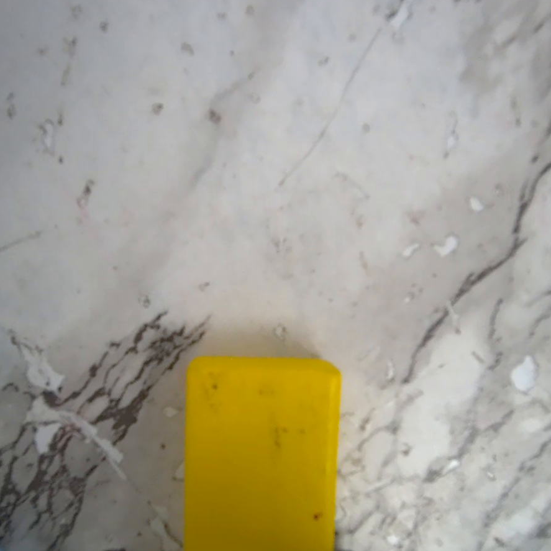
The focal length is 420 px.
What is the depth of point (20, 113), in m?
0.092
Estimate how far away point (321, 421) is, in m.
0.077
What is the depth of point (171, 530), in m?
0.100
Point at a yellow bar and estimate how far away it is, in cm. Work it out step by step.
Location: (261, 419)
Edges: (185, 527), (333, 529)
Size in the image = sqrt((333 - 185)^2 + (529 - 527)^2) = 148 px
Actual size ≈ 2.8 cm
Depth = focal length * actual size / size in the image = 420 * 2.8 / 148 = 7.9 cm
